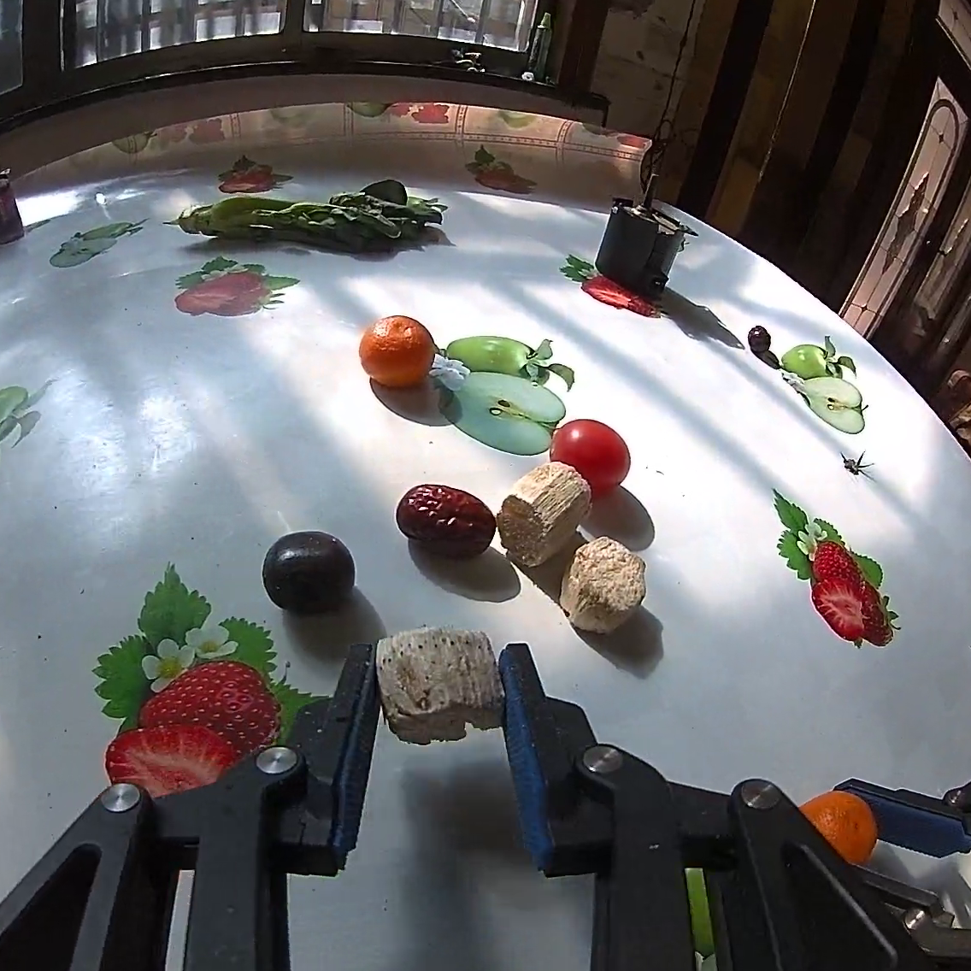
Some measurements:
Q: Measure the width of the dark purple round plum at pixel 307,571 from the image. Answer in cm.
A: 2.7
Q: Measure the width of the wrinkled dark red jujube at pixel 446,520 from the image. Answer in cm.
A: 2.3
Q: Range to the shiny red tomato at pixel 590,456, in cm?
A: 18.9
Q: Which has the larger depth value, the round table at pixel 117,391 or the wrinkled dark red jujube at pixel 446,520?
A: round table
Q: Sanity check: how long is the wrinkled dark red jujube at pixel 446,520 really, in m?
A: 0.033
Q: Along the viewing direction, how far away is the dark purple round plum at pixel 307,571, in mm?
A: 146
